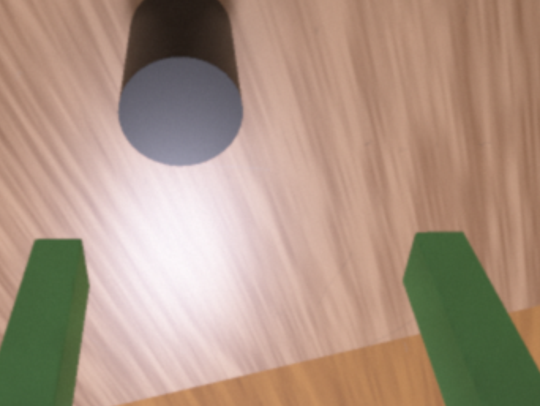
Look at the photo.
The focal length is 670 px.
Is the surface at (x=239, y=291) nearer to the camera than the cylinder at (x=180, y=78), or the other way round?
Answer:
the cylinder at (x=180, y=78)
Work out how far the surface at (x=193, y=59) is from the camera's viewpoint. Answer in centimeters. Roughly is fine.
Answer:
16 centimeters
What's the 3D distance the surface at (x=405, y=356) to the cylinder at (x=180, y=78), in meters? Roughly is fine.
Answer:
0.21 meters
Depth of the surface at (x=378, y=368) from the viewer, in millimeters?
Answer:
330 millimeters
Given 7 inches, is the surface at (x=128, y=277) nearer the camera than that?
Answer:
no
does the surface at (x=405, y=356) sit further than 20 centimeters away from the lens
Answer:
yes
